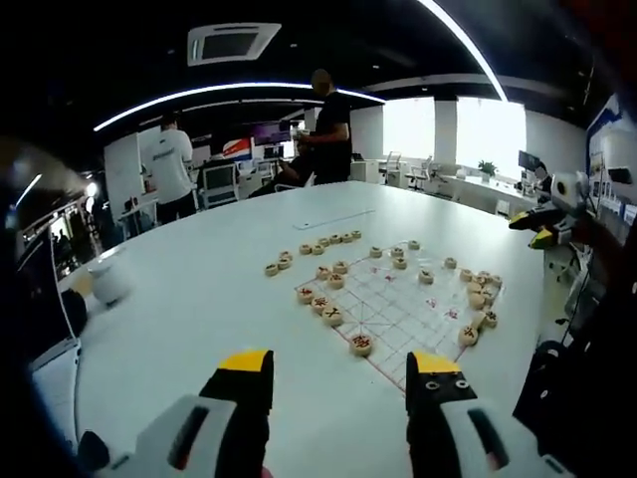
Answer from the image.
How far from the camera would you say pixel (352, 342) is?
Around 223 mm.
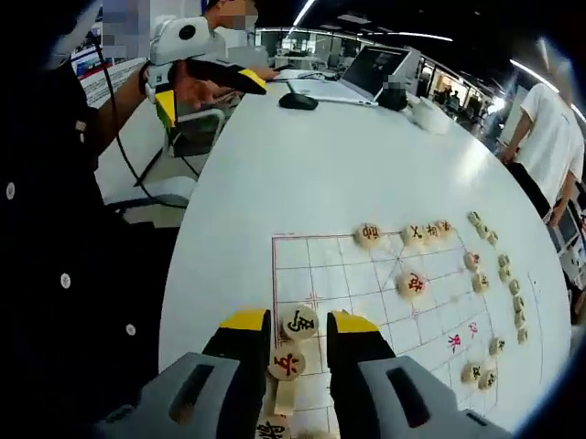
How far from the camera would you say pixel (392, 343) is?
Around 124 mm.
